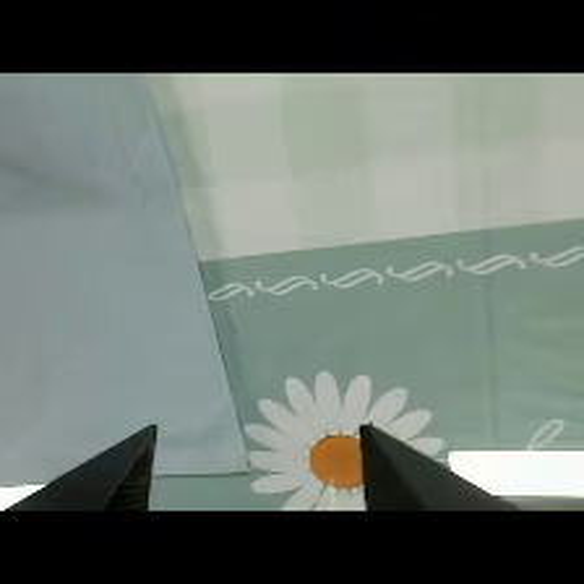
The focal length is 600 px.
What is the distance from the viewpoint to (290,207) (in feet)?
1.056

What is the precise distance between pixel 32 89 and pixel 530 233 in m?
0.271

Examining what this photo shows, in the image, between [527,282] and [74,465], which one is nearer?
[527,282]

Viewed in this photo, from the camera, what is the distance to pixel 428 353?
1.107 ft

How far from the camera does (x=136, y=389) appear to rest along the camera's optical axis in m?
0.379

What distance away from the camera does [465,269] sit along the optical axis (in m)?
0.319

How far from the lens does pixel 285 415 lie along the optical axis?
0.366 metres

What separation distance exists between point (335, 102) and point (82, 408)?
24.3 cm

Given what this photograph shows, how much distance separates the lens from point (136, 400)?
0.381 m

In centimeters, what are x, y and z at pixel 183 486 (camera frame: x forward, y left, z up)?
(39.7, 4.6, -10.7)

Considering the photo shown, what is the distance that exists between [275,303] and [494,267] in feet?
0.391

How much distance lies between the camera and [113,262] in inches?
13.77

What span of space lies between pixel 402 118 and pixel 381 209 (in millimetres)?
46

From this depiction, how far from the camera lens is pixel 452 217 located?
0.311 meters

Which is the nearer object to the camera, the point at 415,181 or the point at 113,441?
the point at 415,181

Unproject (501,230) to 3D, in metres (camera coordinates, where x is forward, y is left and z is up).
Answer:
(0.309, -0.128, 0.049)

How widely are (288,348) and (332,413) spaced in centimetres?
4.9

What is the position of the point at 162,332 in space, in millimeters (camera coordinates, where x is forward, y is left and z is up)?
(361, 55, -4)

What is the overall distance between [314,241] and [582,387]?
0.169m

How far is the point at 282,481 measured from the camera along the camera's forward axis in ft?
1.253
